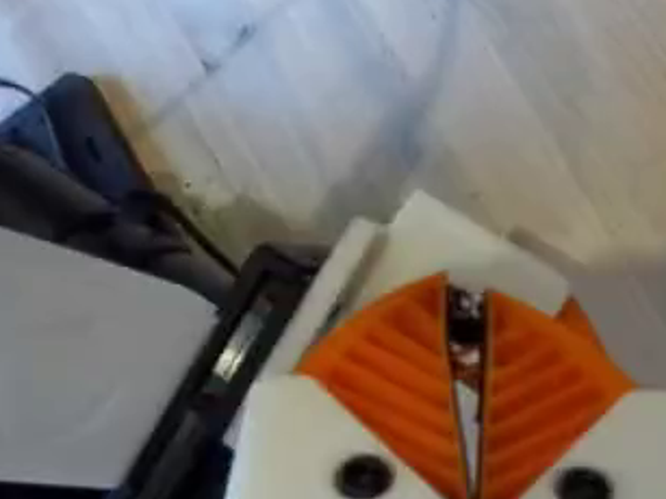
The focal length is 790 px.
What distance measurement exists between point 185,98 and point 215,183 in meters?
0.049

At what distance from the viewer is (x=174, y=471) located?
0.222 meters

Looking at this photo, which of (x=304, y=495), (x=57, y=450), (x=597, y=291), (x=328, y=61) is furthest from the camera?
(x=328, y=61)

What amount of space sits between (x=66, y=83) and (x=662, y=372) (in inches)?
13.85

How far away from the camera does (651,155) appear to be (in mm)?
365

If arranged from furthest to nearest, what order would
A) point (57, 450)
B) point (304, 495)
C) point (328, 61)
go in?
point (328, 61) → point (57, 450) → point (304, 495)

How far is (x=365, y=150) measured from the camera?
1.362ft

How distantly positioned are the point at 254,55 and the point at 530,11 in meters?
0.147

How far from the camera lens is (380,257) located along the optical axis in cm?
21.5

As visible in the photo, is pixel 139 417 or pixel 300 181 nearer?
pixel 139 417

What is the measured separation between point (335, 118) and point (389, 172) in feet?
0.135

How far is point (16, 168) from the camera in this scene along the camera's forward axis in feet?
0.830

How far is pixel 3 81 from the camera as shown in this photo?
48.6 centimetres

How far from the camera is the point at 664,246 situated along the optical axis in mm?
362

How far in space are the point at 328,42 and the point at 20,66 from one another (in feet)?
0.603

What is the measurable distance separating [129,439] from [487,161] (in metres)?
0.239

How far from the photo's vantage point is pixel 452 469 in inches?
5.57

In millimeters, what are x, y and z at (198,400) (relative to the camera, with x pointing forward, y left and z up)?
(220, 35, -41)

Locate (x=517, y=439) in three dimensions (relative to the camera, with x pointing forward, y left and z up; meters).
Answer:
(0.149, -0.035, -0.037)

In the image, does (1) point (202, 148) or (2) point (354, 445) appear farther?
(1) point (202, 148)

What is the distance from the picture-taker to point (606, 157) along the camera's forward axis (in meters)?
0.373

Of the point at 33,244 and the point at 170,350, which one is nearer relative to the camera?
the point at 33,244

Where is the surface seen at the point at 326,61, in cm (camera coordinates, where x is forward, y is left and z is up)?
(42.3, 0.2, 9.8)
